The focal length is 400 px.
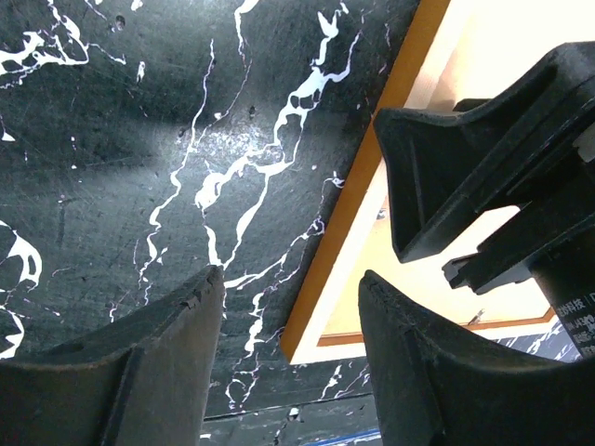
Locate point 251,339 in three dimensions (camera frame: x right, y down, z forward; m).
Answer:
(-0.031, 0.080, 0.274)

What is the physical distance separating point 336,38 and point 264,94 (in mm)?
42

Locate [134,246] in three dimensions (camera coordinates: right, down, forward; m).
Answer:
(-0.082, 0.012, 0.200)

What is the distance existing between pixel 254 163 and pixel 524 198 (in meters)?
0.12

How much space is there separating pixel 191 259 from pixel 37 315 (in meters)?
0.08

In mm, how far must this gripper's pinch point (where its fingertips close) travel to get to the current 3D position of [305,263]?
108

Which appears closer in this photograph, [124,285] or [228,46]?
[228,46]

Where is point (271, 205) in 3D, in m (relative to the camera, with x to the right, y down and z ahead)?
(-0.015, -0.009, 0.222)

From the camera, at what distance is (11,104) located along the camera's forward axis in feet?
0.49

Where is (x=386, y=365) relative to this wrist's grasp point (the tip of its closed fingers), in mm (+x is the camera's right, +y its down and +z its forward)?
(26, 17, -47)

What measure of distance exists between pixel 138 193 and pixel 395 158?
0.12 meters

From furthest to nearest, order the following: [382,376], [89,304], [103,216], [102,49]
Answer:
[89,304], [103,216], [102,49], [382,376]

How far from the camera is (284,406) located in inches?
13.24

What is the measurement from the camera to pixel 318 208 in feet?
0.78

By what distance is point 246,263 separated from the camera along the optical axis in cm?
23.7

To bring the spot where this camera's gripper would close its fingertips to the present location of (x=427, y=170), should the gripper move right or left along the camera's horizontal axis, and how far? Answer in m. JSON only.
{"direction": "right", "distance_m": 0.056}

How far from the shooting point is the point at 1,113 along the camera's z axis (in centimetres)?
14.8

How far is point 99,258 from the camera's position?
0.20 meters

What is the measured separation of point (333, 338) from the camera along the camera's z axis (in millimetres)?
289

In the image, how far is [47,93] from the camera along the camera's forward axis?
0.15 metres

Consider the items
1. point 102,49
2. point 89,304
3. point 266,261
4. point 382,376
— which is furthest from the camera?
point 266,261

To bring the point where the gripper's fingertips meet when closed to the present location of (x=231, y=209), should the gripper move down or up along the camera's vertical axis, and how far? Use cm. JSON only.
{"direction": "up", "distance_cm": 2.6}

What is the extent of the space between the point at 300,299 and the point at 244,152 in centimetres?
11.2

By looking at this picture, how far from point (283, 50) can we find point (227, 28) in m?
0.03

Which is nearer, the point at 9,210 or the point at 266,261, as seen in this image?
the point at 9,210

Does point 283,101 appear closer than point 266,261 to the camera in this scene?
Yes

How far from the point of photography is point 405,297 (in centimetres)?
11.2
